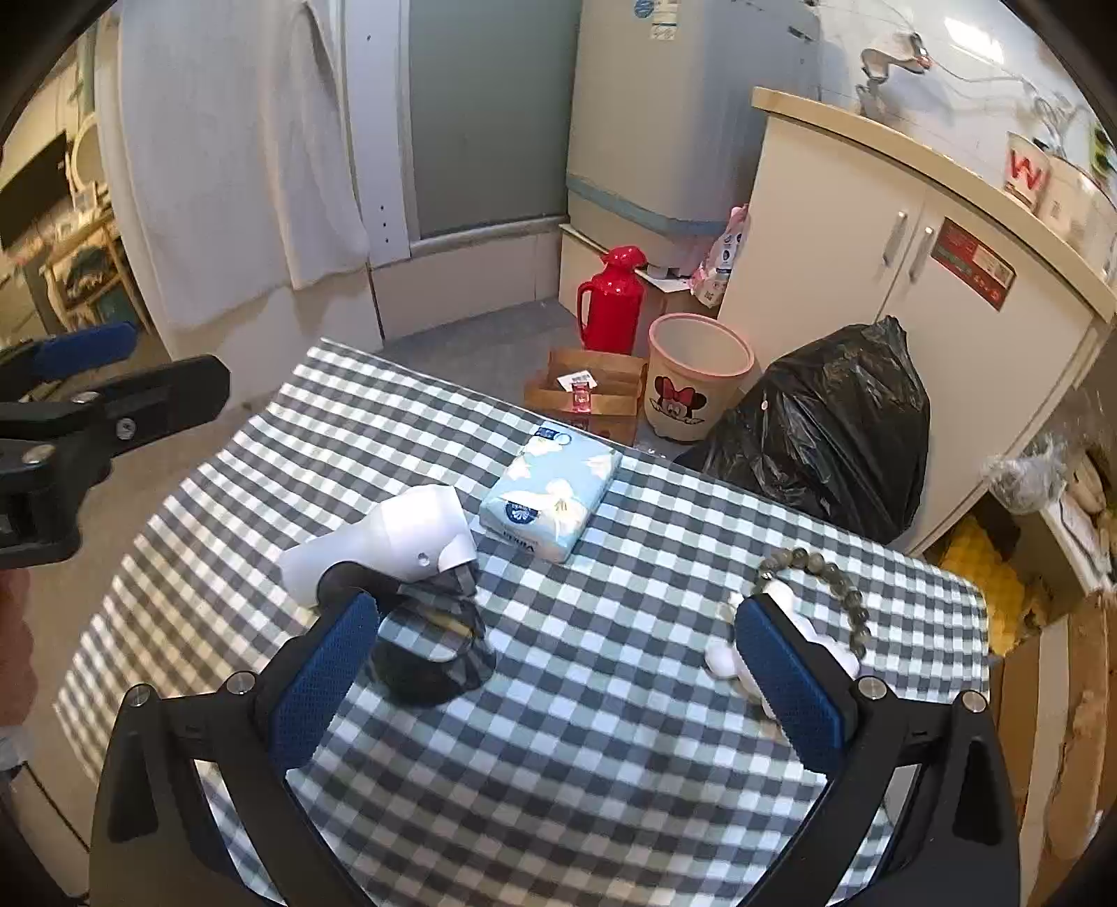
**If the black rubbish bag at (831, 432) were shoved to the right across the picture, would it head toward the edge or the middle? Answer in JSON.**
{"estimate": "the edge"}

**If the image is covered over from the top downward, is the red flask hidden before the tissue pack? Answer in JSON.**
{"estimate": "yes"}

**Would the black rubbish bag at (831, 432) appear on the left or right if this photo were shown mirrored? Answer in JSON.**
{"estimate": "left"}

